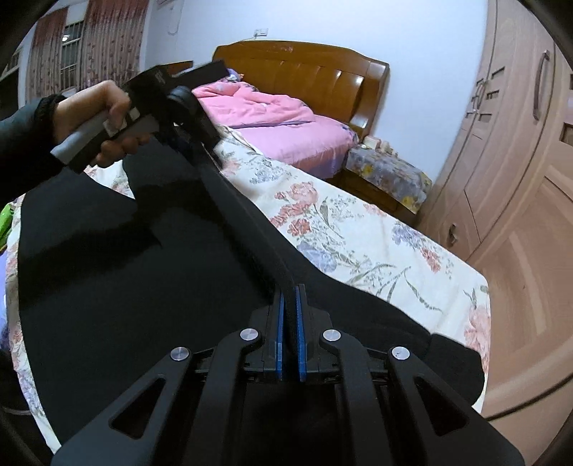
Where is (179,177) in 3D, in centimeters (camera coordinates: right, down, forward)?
(-13.7, -7.7, 25.1)

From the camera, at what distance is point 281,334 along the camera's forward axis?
0.258 feet

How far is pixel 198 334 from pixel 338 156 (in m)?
1.195

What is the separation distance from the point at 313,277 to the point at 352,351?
0.115 metres

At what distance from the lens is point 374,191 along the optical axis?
129.8cm

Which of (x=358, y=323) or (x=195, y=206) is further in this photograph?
(x=195, y=206)

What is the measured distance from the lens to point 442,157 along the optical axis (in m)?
1.213

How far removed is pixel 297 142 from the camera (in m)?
0.907

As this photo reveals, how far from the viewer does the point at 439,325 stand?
20.7 centimetres

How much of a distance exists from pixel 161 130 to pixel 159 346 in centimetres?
21.6

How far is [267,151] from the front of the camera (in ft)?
2.460

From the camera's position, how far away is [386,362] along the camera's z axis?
62 millimetres

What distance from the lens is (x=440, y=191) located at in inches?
40.45

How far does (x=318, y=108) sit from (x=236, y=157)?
1.269 meters

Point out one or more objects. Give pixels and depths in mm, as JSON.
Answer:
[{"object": "black pants", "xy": [125, 287], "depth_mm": 153}, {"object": "floral bed", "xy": [376, 251], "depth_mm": 283}]

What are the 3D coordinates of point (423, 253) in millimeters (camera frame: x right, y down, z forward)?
(212, 25, 297)

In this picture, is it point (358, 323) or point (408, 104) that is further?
point (408, 104)

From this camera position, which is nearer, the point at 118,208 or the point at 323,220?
the point at 118,208
